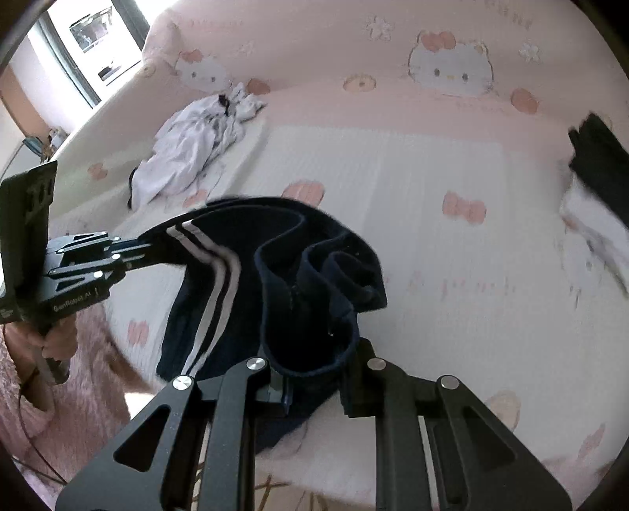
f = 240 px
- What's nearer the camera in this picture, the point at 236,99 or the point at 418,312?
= point at 418,312
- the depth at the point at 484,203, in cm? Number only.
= 22
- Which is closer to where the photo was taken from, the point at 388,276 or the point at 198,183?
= point at 388,276
